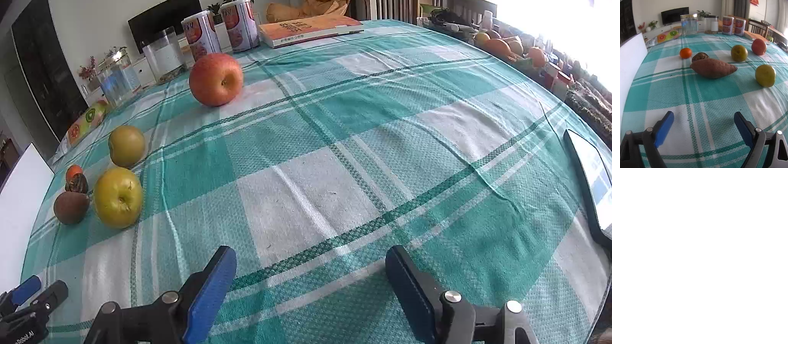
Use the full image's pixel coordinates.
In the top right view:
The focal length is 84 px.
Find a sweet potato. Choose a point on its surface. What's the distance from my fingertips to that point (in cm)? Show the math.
Where the fingertips would meet: at (703, 111), depth ≈ 13.1 cm
Sweet potato: at (713, 68), depth ≈ 14.5 cm
Ahead = object depth − fingertip depth = 14.5 − 13.1 = 1.4 cm
Right of the fingertips ≈ 1.8 cm
Down from the fingertips ≈ -7.2 cm
Distance = √(ahead² + right² + down²) = √(1.4² + 1.8² + (-7.2)²) = 7.6 cm
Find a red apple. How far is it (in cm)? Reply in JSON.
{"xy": [758, 46], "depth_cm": 21.8}
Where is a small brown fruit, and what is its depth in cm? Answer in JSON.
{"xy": [700, 57], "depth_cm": 17.7}
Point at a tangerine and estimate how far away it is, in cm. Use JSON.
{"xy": [685, 53], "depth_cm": 20.6}
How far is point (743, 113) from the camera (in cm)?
12.0
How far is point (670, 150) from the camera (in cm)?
8.5
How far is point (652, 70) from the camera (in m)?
0.190
